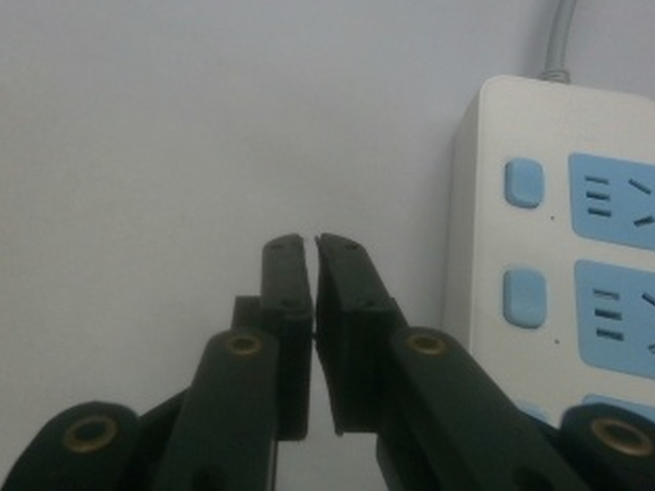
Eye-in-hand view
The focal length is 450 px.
Prompt: If the fingers spread to 27mm, is the small blue button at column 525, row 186 too wide for them?
A: Yes
B: No
Response: B

Prompt: The location of the power strip at column 574, row 308: how do I move the small blue button at column 525, row 186 there, using the camera's left/right, up/down and forward/back?
A: right 6mm; up 39mm; back 16mm
B: right 6mm; down 39mm; back 16mm
Response: B

